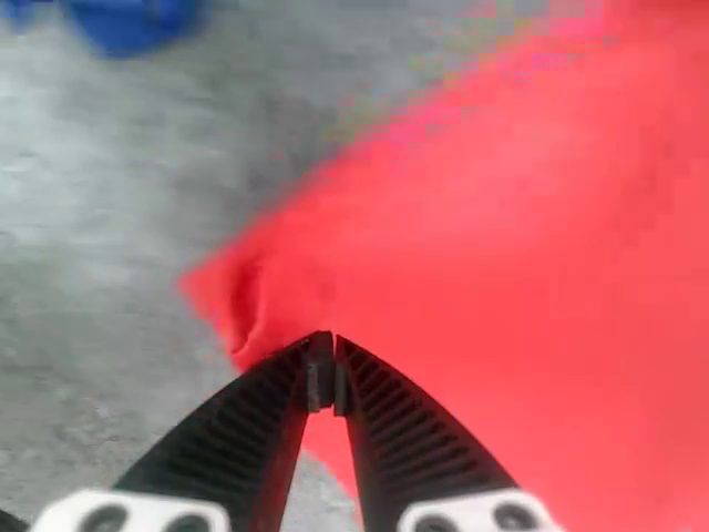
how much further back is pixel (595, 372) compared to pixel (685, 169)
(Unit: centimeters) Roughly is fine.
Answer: 3cm
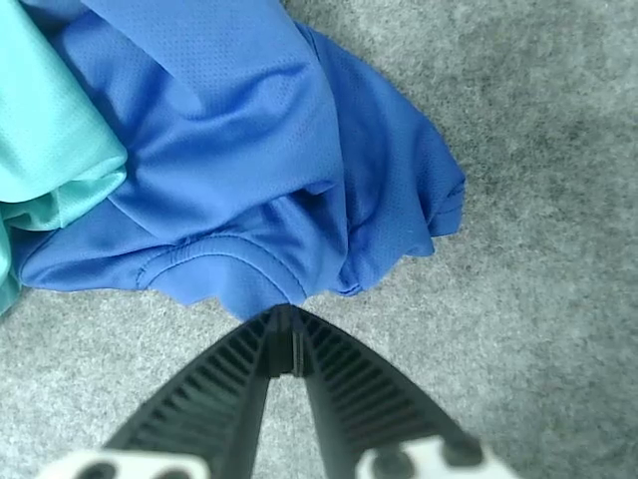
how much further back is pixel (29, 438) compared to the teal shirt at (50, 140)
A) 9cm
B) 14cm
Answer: A
